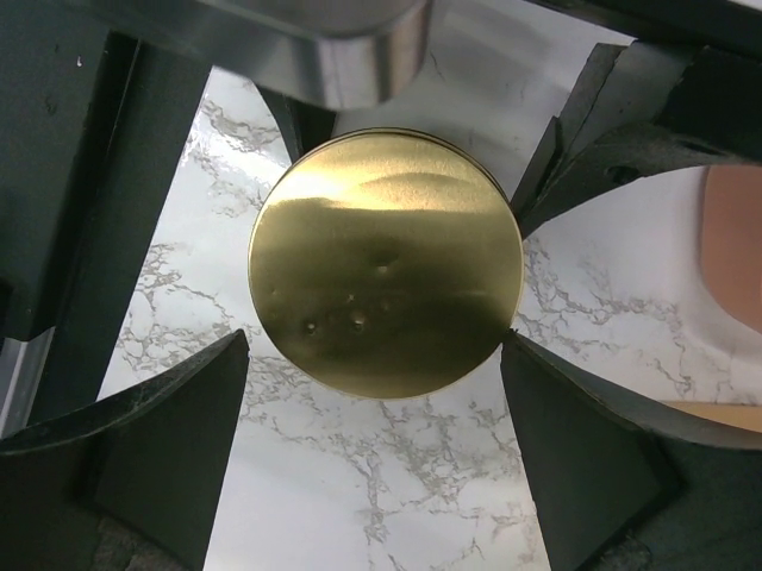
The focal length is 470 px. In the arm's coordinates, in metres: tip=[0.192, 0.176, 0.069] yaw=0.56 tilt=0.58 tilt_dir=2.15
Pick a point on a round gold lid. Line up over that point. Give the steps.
Round gold lid: at (387, 258)
Going straight down, the gripper lands at: (372, 351)
Offset right in the picture: about 0.004 m
Offset up in the picture: about 0.031 m
Picture right, in the arm's axes = (cos(yaw), sin(yaw)) = (cos(0.56), sin(0.56)) = (0.847, 0.531)
Picture up, in the arm's axes = (-sin(yaw), cos(yaw)) = (-0.531, 0.847)
Move = offset right * picture right + offset up * picture up = 0.004 * (0.847, 0.531) + 0.031 * (-0.531, 0.847) = (-0.013, 0.028) m
Target = tip + move = (0.192, 0.176) + (-0.013, 0.028) = (0.179, 0.204) m
Length of the move = sqrt((-0.013)^2 + 0.028^2) = 0.031 m
Lined up to begin with (within 0.02 m)? 0.031 >= 0.02, so no
